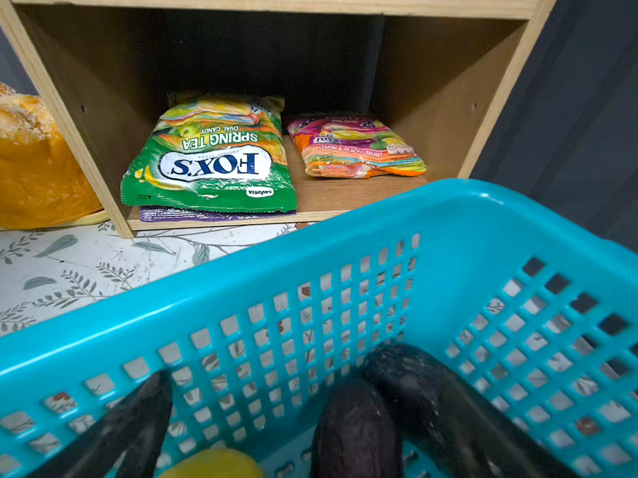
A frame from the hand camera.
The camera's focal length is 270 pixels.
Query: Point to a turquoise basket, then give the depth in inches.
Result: <455, 231>, 5.6 inches
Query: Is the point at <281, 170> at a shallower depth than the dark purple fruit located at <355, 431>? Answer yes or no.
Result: no
